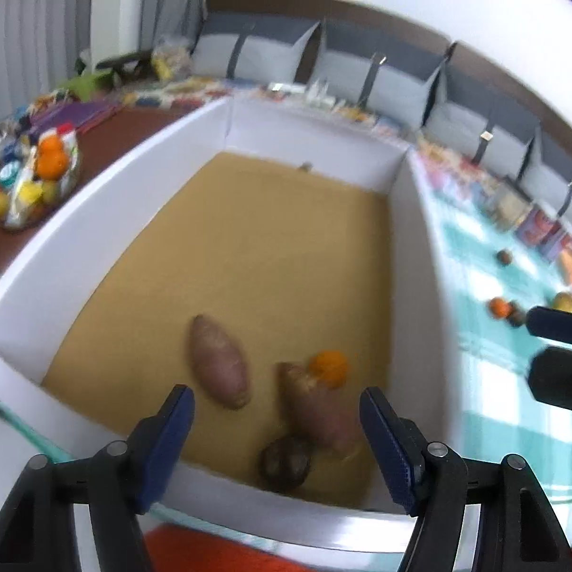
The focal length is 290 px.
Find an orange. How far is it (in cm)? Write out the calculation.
Position in the image: (330, 367)
Endpoints: (316, 355), (346, 379)
Span in pixels = sqrt((346 - 316)^2 + (379 - 355)^2) = 38 px
Real span ≈ 3.3 cm
Depth = focal length * real span / span in pixels = 290 * 3.3 / 38 = 25.2 cm
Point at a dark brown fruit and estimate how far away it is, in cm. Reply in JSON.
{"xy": [285, 459], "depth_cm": 18.5}
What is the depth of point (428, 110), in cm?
98.7
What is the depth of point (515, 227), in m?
0.530
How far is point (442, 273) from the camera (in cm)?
20.7
